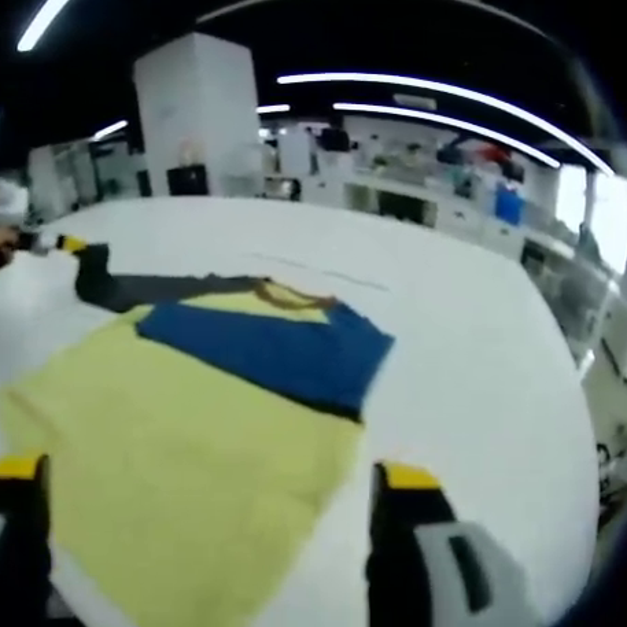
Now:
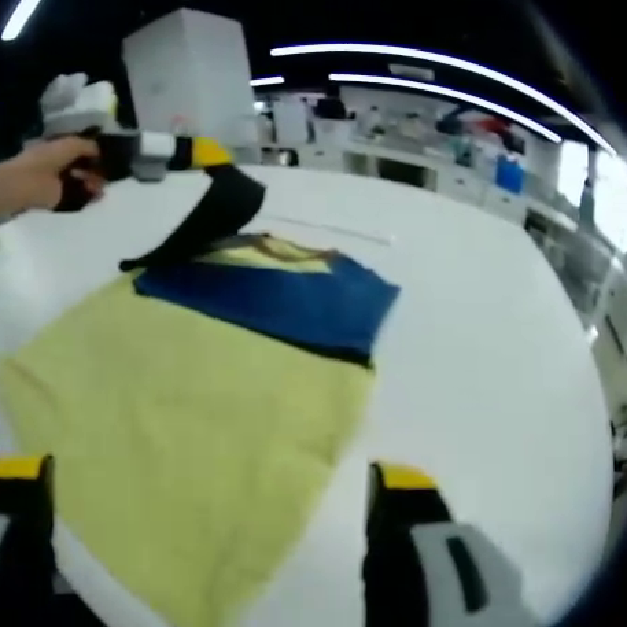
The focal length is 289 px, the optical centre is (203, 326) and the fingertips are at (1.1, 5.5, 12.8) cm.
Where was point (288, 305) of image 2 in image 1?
[284, 355]
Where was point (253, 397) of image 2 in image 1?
[246, 447]
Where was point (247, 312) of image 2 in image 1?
[244, 361]
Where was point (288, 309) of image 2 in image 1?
[284, 360]
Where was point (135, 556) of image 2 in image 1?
[130, 585]
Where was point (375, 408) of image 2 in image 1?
[363, 460]
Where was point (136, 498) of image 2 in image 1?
[132, 533]
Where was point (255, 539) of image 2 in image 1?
[243, 579]
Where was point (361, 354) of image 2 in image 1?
[352, 409]
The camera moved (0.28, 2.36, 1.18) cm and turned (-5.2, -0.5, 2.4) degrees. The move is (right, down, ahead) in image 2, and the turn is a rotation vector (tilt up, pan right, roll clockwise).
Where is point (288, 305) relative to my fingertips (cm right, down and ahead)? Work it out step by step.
Match in image 1: (284, 355)
Lens distortion: too large to triangulate
Depth ≈ 29.8 cm
Right of the camera ≈ 9.0 cm
Down from the camera ≈ -2.3 cm
From the fingertips = (right, down, depth) - fingertips = (9.0, -2.3, 29.8) - (1.1, 5.5, 12.8) = (7.9, -7.8, 17.0) cm
Is that point where the fingertips would close? no
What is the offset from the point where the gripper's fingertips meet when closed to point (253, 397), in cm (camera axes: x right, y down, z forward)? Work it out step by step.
Match in image 1: (246, 447)
Lens distortion: too large to triangulate
Depth ≈ 22.0 cm
Right of the camera = (x - centre x) · depth / focal length = (253 - 203) · 22.0 / 289 = 3.8 cm
Down from the camera = (y - centre y) · depth / focal length = (397 - 326) · 22.0 / 289 = 5.4 cm
From the fingertips = (right, down, depth) - fingertips = (3.8, 5.4, 22.0) - (1.1, 5.5, 12.8) = (2.7, -0.1, 9.2) cm
Is that point where the fingertips would close? no
